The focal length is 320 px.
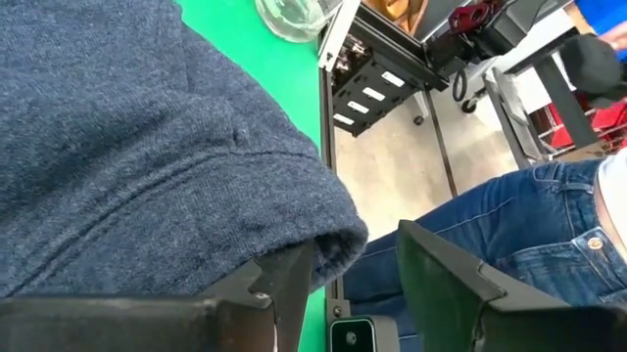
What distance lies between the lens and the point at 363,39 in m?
0.487

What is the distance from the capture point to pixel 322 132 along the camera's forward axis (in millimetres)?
348

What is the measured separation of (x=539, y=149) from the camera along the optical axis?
7.220 feet

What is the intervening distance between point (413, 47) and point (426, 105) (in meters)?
2.087

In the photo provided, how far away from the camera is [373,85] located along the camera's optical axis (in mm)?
553

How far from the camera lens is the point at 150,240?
8.5 cm

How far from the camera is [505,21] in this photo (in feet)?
1.475

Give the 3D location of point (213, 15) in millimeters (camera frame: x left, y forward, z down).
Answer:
(106, 324, -169)

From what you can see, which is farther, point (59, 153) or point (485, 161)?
point (485, 161)

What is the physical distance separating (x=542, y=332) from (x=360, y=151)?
5.698 feet

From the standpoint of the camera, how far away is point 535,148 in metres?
2.157

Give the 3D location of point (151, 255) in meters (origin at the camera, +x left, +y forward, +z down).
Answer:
(0.044, 0.084, 0.020)

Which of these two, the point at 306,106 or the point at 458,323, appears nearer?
the point at 458,323

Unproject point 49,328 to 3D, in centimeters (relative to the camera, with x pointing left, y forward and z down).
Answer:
(3.1, 3.6, 1.7)

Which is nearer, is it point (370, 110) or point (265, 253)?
point (265, 253)

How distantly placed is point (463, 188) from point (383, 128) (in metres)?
0.798

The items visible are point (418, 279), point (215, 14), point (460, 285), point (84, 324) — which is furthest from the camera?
point (215, 14)

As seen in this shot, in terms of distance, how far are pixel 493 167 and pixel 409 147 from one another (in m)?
1.123

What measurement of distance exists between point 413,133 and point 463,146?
25.57 inches

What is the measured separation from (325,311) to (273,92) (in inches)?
8.55

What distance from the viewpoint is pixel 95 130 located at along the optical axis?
0.088 m

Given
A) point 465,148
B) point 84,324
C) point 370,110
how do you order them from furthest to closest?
point 465,148
point 370,110
point 84,324

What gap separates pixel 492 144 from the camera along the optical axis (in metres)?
2.917
